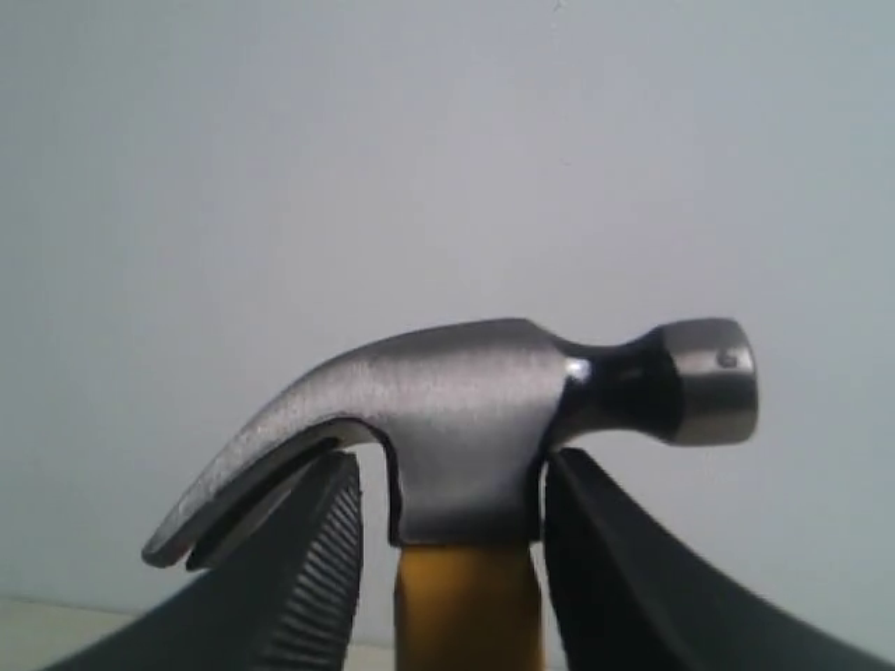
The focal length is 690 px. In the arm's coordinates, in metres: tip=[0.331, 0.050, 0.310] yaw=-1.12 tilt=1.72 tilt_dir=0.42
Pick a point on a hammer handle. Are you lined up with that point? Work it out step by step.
Hammer handle: at (467, 601)
Where the gripper would land if lowered vertically: (454, 499)
Gap right in the image ≈ 0.000 m
Gap up in the image ≈ -0.012 m
Image right, in the arm's axes = (cos(yaw), sin(yaw)) = (cos(-1.12), sin(-1.12)) = (0.436, -0.900)
Image up, in the arm's axes = (-sin(yaw), cos(yaw)) = (0.900, 0.436)
Move = gap right × image right + gap up × image up = 0.000 × (0.436, -0.900) + (-0.012) × (0.900, 0.436) = (-0.011, -0.005) m
Goal = tip + move = (0.331, 0.050) + (-0.011, -0.005) = (0.320, 0.045) m
Distance to move = √((-0.011)² + (-0.005)²) = 0.012 m
Lined up (within 0.02 m)? 0.012 < 0.02, so yes
